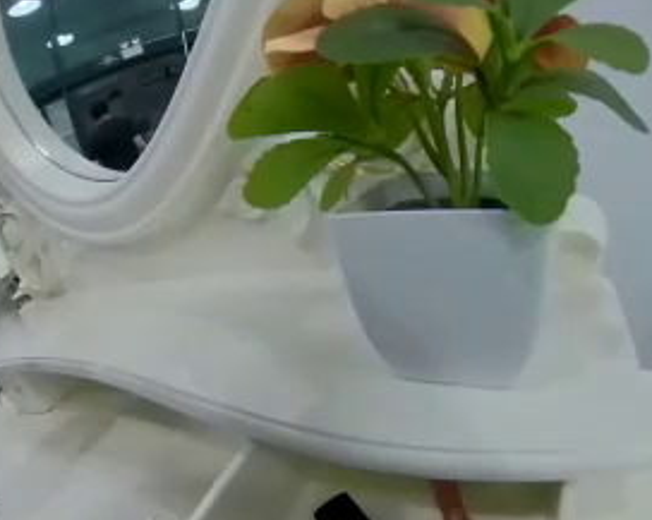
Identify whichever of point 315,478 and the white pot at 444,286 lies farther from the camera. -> Farther: point 315,478
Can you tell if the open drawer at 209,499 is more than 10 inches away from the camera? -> no
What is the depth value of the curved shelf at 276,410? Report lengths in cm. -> Somewhere near 14.3 centimetres.
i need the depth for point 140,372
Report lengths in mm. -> I'd say 212 millimetres.
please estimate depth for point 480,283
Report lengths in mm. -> Roughly 95 millimetres from the viewpoint.
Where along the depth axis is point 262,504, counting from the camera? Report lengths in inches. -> 5.9 inches.
